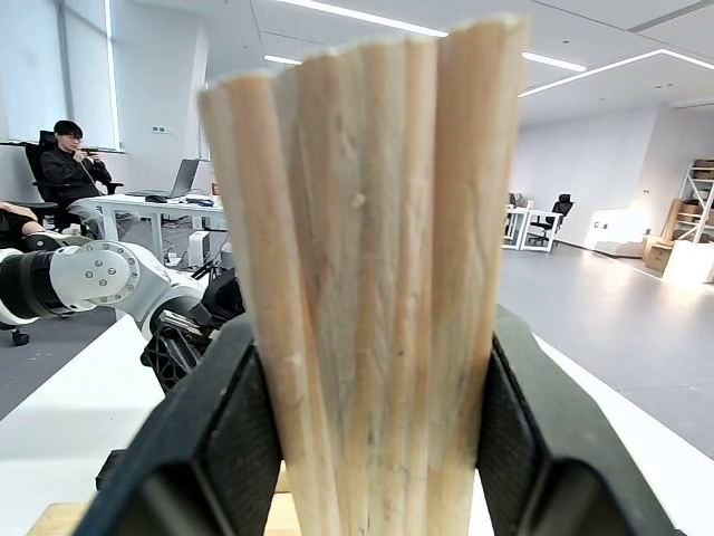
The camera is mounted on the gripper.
* **d(point column 299, row 193, the leg at column 368, row 280):** 0.8 inches
* **the leg at column 368, row 280 depth (from camera):** 2.4 inches
* **true distance point column 179, row 342 to point column 298, row 72:** 9.4 inches
* **point column 409, row 237 distance from point column 404, row 460:** 1.9 inches
* **measured depth of point column 404, row 460:** 2.9 inches
* **point column 299, row 193 distance from lens:** 2.4 inches
* **point column 179, row 342 z-depth:** 9.6 inches
